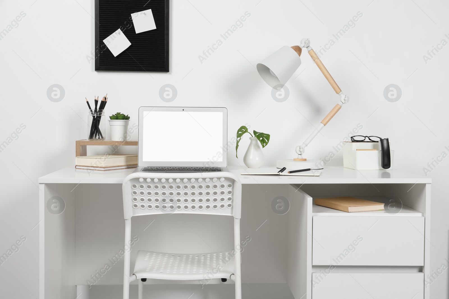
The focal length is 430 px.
1. In this image, which is closer: the book @ [275, 172] or the spot at [423, 58]?
The book @ [275, 172] is closest.
2. In this image, which is closer: the desk lamp @ [281, 76] or the spot at [326, 55]?
The desk lamp @ [281, 76] is closest.
3. How far does the laptop keyboard @ [181, 169] lie from the point of view of this shot? No need to be exact.
1.5 m.
4. Can you tell how far the spot at [35, 15] is from the camera? No need to be exact.
The camera is 1.7 m from the spot at [35, 15].
5. Looking at this photo, what's the depth of the white storage box @ [363, 155]? No need to be exact.
Maybe 1.6 m.
6. How far does the laptop keyboard @ [181, 169] sit from the book @ [275, 172]? No need to be exact.
0.3 m
